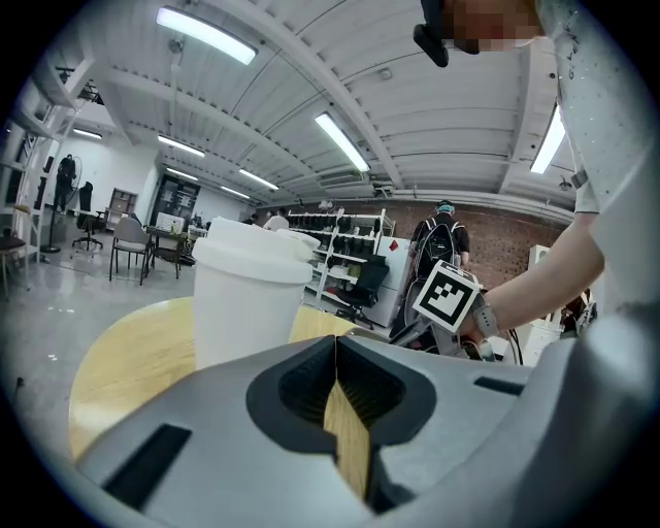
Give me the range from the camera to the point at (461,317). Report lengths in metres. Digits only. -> 0.15
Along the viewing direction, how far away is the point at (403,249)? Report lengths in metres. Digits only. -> 2.40
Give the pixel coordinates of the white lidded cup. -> (248,289)
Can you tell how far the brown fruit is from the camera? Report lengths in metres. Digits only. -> Not in frame.
